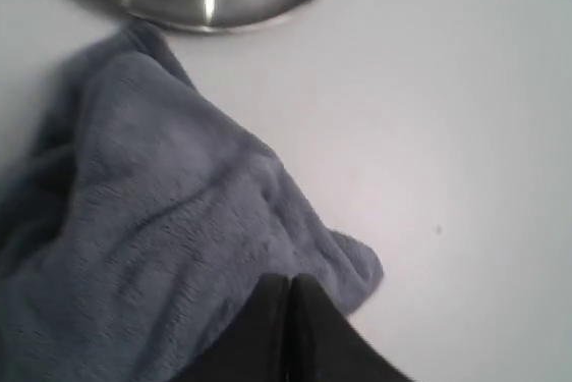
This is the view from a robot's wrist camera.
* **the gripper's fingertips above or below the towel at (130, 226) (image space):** Below.
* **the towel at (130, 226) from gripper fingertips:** 4.7 inches.
